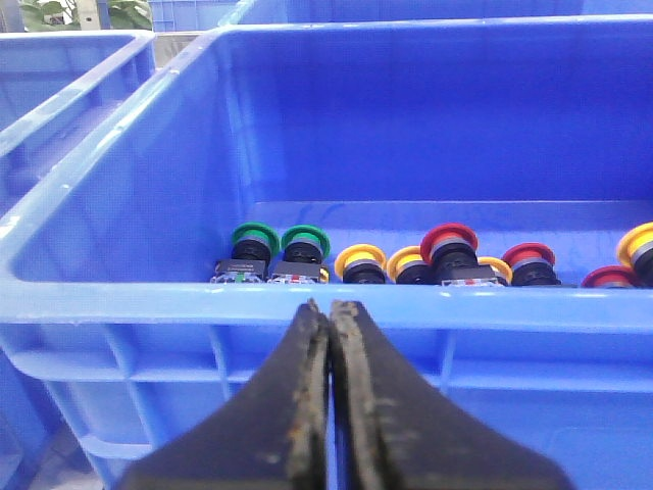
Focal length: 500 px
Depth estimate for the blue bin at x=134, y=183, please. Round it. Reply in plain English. 24 cm from the camera.
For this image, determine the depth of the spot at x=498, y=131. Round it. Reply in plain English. That's 42 cm.
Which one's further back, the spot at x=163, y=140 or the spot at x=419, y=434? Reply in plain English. The spot at x=163, y=140, by depth.
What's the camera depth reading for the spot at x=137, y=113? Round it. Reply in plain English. Around 25 cm.
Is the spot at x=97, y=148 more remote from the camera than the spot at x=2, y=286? yes
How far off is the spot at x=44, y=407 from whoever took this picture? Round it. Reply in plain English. The spot at x=44, y=407 sits about 26 cm away.
